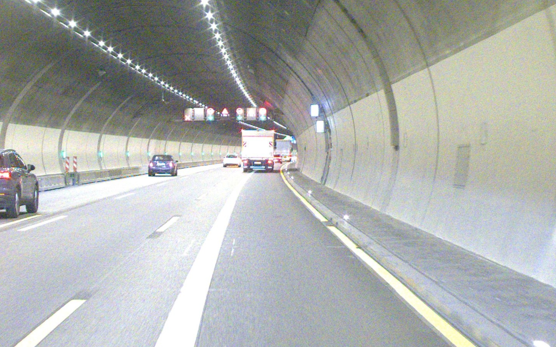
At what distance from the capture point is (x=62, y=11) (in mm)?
55778

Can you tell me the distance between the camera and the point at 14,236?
80.7ft

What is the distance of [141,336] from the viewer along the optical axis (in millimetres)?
11486

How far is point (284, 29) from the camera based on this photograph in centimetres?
5177

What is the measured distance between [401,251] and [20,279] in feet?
19.1

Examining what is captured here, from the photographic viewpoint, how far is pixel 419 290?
15.1 m

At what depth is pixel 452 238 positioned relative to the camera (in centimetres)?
2172

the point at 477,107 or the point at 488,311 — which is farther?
the point at 477,107

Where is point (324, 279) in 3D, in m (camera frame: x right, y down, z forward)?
(0.56, 1.29, 16.35)

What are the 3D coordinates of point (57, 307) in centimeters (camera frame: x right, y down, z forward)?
(-228, 138, 1382)

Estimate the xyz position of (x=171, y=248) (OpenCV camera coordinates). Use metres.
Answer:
(-1.74, 1.21, 21.80)

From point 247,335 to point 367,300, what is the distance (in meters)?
2.85

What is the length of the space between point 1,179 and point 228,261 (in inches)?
419

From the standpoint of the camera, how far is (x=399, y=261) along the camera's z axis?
18.2 meters

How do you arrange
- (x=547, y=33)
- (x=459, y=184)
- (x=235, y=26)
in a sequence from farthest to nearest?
(x=235, y=26), (x=459, y=184), (x=547, y=33)

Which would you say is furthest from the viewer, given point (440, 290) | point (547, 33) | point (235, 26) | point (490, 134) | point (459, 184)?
point (235, 26)

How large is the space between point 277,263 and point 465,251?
268 cm

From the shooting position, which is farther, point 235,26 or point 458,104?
point 235,26

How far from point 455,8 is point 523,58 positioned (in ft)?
11.8

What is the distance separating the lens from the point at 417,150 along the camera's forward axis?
29.7 meters

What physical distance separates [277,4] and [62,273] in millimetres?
27903

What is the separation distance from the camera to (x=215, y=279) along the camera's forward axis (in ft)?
54.5

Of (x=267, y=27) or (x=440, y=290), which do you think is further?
(x=267, y=27)
